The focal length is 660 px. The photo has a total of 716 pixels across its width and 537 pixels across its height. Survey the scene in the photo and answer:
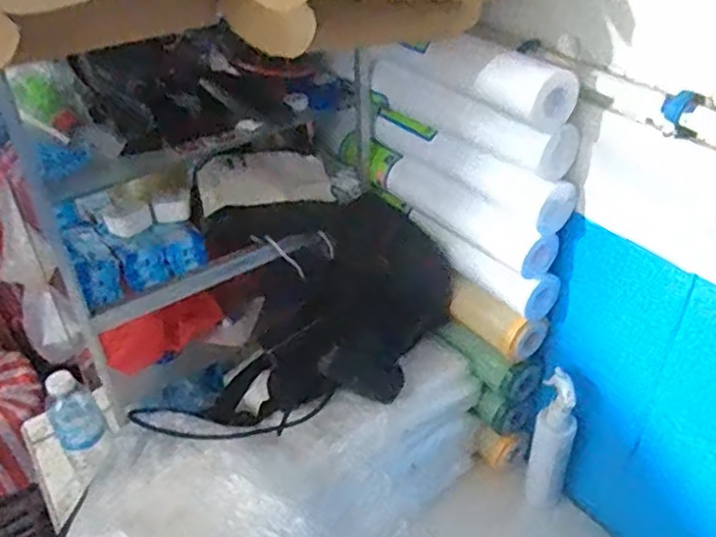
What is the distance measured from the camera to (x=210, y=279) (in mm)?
877

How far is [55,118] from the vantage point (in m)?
0.772

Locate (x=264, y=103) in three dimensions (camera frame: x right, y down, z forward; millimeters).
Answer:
(-121, -214, 859)

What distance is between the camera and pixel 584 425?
866 mm

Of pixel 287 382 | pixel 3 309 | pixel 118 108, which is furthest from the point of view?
pixel 3 309

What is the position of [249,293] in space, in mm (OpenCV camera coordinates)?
(-164, 38, 1007)

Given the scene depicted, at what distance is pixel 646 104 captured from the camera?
62.8 cm

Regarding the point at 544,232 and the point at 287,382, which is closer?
the point at 544,232

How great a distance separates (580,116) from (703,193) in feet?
0.467

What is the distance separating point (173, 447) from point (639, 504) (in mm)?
574

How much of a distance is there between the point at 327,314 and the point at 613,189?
45.8cm

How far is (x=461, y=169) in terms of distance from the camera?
2.789 feet

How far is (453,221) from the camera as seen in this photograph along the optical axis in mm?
878

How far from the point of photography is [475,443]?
0.958 meters

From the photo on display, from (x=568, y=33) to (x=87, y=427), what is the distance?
789 mm

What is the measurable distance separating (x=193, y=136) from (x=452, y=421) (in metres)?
0.507

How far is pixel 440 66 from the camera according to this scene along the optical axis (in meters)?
0.793

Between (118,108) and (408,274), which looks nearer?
(118,108)

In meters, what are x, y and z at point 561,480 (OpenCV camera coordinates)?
(0.275, 0.287, 0.898)

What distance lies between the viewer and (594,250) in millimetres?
751

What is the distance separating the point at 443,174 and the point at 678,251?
1.030ft

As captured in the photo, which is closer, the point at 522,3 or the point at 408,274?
the point at 522,3

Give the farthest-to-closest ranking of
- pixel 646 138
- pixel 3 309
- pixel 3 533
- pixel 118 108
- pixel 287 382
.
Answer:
1. pixel 3 309
2. pixel 3 533
3. pixel 287 382
4. pixel 118 108
5. pixel 646 138
